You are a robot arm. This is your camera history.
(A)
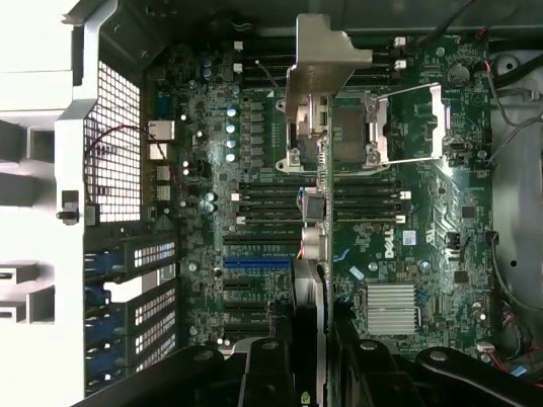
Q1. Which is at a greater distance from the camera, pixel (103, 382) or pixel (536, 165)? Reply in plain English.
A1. It would be pixel (536, 165).

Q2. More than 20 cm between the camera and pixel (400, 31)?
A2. Yes

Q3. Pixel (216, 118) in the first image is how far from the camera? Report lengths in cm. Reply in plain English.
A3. That's 37.6 cm.

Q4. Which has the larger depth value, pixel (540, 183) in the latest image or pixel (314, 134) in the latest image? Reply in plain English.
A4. Farther: pixel (540, 183) in the latest image

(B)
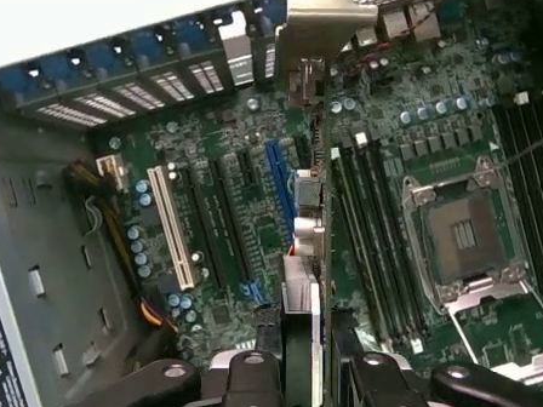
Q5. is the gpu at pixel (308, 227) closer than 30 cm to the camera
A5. Yes

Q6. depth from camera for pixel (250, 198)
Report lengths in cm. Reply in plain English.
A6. Roughly 34.0 cm.

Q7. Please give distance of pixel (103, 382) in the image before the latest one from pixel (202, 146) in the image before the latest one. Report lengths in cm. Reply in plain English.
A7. Estimated: 20.9 cm.

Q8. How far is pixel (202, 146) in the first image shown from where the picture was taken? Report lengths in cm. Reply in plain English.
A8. Roughly 37.6 cm.

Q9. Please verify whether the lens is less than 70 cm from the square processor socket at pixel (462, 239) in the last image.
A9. Yes

